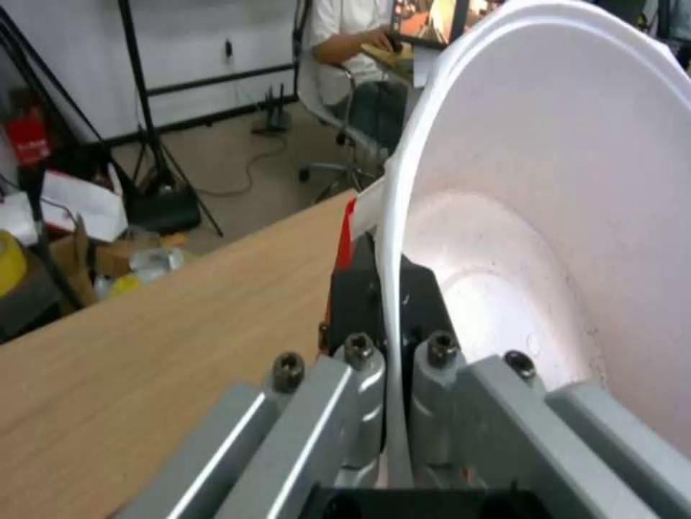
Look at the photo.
Of the point at column 240, row 360 and the point at column 374, row 102, which is a longer way from the camera?
Answer: The point at column 374, row 102, I'd say.
Estimate the camera's range to the point at column 270, row 170.
Answer: Around 2.38 m.
How far away does the point at column 658, row 325 sit from the point where this was shot?
Answer: It's roughly 0.19 m from the lens.
Tell me how far into the scene the point at column 256, row 169 sits, measured from the camera.
Answer: 2.36 m or so.
Distance of the point at column 577, row 123 from the lens?
Answer: The camera is 0.19 m from the point at column 577, row 123.
How far does the point at column 270, row 170 sit from the point at column 256, row 169?
Answer: Around 0.09 m, point to point.
